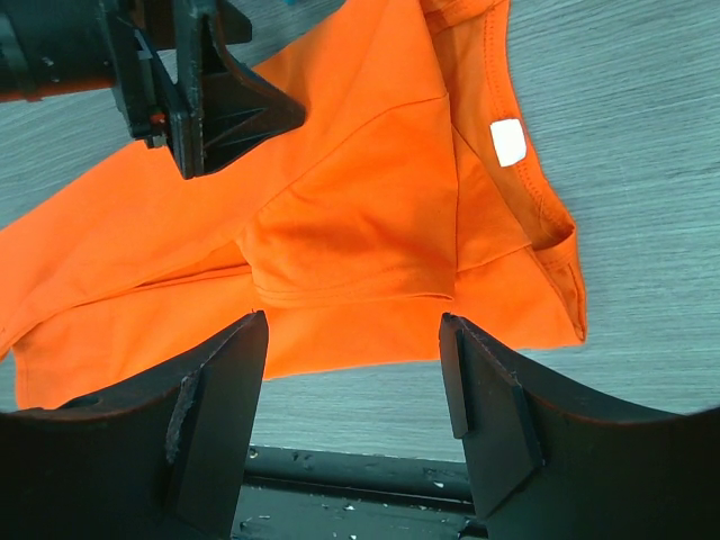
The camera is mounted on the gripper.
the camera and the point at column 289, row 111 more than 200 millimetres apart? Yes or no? Yes.
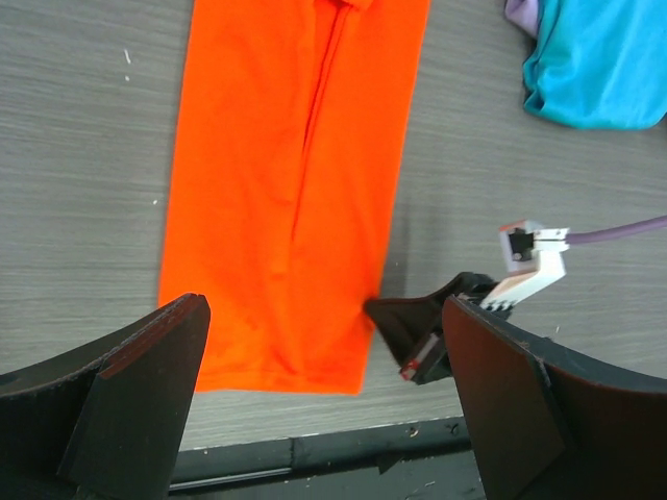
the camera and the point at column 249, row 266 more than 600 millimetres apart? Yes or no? No.
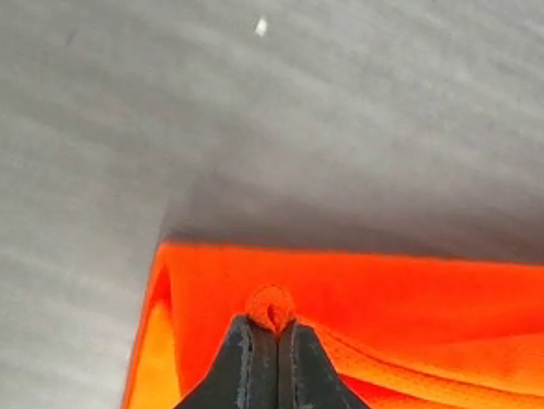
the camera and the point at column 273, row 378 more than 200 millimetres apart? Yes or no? No.
